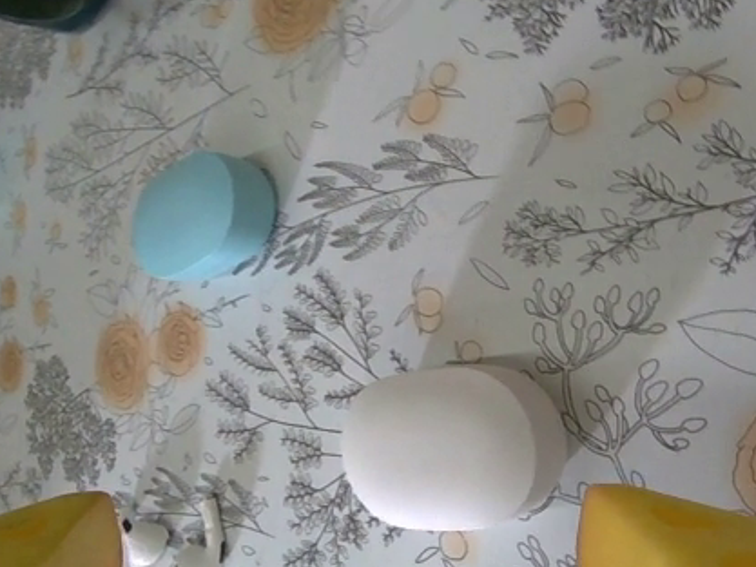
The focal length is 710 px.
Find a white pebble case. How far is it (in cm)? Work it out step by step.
Position in the image: (454, 448)
Endpoints: (342, 463), (565, 433)
Apparent size = sqrt((565 - 342)^2 + (463 - 433)^2) = 225 px
Real size: about 6.0 cm
Depth = focal length * real size / apparent size = 710 * 6.0 / 225 = 18.9 cm
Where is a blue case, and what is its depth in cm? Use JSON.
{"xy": [203, 212], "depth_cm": 24.4}
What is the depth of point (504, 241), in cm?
19.8
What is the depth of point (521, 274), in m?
0.194
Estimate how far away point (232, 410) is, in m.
0.264
